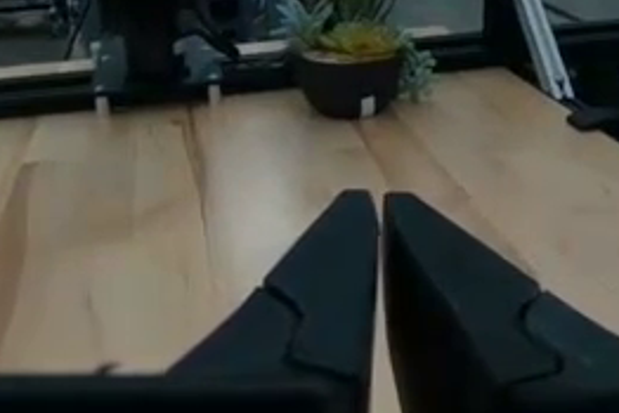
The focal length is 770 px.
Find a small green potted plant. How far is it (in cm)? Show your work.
Pixel: (365, 67)
Opposite edges: (297, 66), (399, 30)
Span in pixels = √((399 - 297)² + (66 - 30)²) = 108 px
Actual span ≈ 9.6 cm
Distance from the camera = focal length · actual span / span in pixels = 770 · 9.6 / 108 = 68.4 cm
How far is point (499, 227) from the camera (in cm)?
49.4
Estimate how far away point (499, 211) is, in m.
0.514
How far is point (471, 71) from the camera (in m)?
0.784
